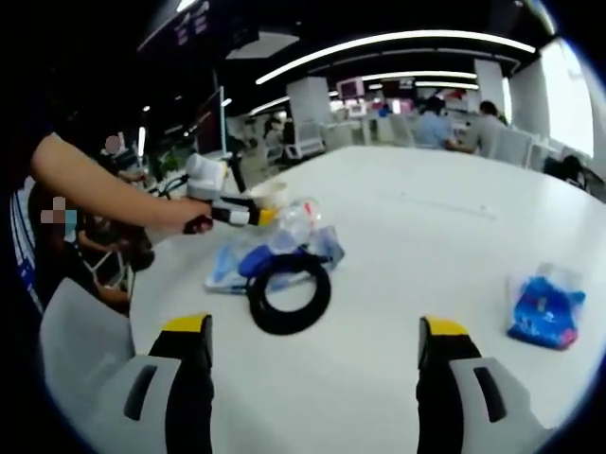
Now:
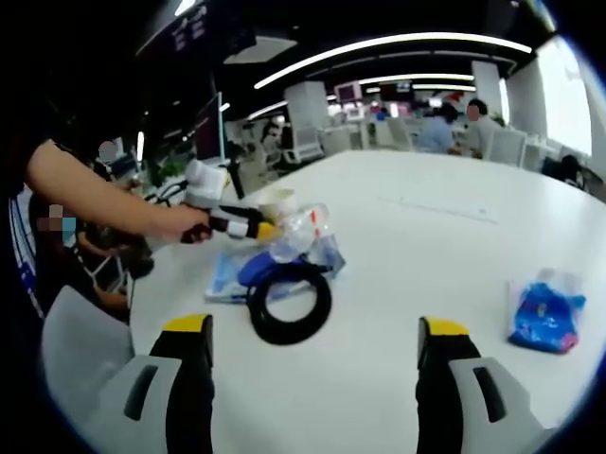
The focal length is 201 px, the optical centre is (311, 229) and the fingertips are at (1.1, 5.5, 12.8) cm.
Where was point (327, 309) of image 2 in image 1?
[326, 299]
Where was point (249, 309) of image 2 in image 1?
[249, 300]
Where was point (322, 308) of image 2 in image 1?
[321, 298]
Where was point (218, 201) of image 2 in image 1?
[219, 193]
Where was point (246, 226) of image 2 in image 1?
[248, 214]
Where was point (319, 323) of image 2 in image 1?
[318, 312]
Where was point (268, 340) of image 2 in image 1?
[267, 330]
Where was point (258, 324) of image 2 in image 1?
[258, 315]
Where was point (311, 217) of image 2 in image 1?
[306, 209]
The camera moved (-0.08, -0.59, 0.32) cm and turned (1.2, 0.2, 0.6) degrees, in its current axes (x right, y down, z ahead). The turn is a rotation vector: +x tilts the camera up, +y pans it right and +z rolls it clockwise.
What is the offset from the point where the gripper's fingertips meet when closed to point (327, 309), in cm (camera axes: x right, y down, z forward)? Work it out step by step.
Same point in image 1: (326, 299)
Lens distortion: small
Corrected for the turn = (326, 299) rotated by (-1.2, -0.2, -0.6) degrees = (326, 304)
Disparity in y = 304 − 309 = -5 px, too small to triangulate
Depth by eye ≈ 21.6 cm
Right of the camera ≈ 1.7 cm
Down from the camera ≈ 9.0 cm
Offset = (right, down, depth) − fingertips = (1.7, 9.0, 21.6) − (1.1, 5.5, 12.8) = (0.6, 3.5, 8.8) cm
Between the fingers? no
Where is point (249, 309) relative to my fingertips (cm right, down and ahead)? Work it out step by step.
Same point in image 1: (249, 300)
Lens distortion: small
Corrected for the turn = (249, 300) rotated by (-1.2, -0.2, -0.6) degrees = (249, 306)
Disparity in y = 306 − 309 = -3 px, too small to triangulate
Depth by eye ≈ 22.9 cm
Right of the camera ≈ -7.8 cm
Down from the camera ≈ 10.0 cm
Offset = (right, down, depth) − fingertips = (-7.8, 10.0, 22.9) − (1.1, 5.5, 12.8) = (-8.9, 4.5, 10.1) cm
Between the fingers? no
